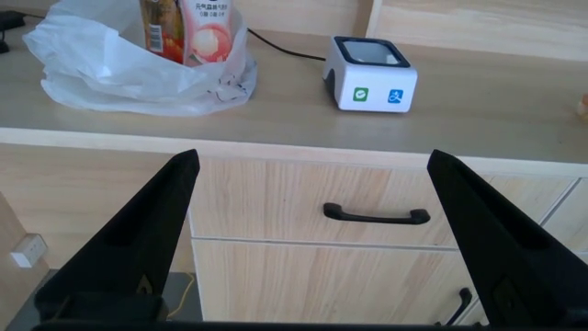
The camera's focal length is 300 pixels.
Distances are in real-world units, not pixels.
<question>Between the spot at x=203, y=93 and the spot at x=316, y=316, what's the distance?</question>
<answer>About 44.4 cm</answer>
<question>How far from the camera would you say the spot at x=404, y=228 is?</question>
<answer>About 39.4 cm</answer>
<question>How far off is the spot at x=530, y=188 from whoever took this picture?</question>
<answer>About 35.3 cm</answer>
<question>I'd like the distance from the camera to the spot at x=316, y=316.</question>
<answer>About 55.0 cm</answer>
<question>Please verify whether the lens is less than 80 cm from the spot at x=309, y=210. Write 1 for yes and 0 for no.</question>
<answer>1</answer>
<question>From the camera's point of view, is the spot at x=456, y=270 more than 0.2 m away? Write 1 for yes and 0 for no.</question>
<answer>1</answer>
